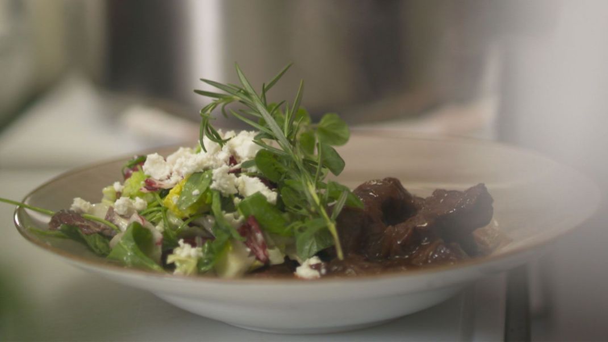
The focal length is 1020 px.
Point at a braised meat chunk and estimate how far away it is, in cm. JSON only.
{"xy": [411, 228], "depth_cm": 46.9}
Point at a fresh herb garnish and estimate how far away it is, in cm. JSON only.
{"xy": [289, 155], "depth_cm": 47.1}
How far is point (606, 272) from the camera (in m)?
0.445
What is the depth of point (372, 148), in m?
0.617
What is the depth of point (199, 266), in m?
0.436
